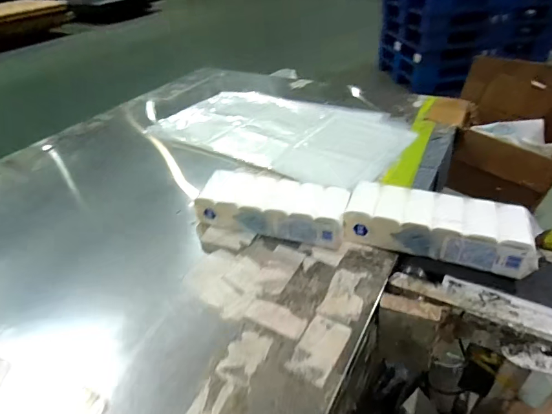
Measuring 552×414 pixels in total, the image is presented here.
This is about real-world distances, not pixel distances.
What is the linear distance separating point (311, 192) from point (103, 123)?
3.555ft

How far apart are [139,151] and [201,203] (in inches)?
28.99

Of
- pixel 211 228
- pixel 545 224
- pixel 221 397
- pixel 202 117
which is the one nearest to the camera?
pixel 221 397

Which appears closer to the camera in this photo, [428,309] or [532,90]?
[428,309]

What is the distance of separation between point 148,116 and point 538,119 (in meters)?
1.617

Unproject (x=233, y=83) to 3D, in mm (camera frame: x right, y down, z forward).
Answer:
(-220, -630, 1857)

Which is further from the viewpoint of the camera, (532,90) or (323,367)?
(532,90)

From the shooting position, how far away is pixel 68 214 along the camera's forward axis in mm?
1184

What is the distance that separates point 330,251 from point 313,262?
52 millimetres

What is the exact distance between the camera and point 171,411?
58.7cm

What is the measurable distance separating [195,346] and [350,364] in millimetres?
283

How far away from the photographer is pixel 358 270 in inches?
31.69

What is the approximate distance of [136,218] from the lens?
127.6 cm

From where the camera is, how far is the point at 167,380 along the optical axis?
24.56 inches

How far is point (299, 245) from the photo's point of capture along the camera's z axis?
0.885 metres

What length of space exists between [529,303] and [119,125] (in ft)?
5.065

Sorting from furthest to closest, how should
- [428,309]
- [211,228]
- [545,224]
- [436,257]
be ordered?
[545,224]
[211,228]
[436,257]
[428,309]

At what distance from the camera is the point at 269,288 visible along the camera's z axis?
2.565 feet

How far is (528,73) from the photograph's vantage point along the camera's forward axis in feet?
4.289

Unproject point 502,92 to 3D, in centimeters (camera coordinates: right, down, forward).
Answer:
(88.2, -44.7, 141.4)

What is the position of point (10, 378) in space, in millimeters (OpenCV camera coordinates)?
(-482, 311, 659)

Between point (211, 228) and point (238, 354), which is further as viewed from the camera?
point (211, 228)

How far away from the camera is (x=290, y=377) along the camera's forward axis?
24.39 inches
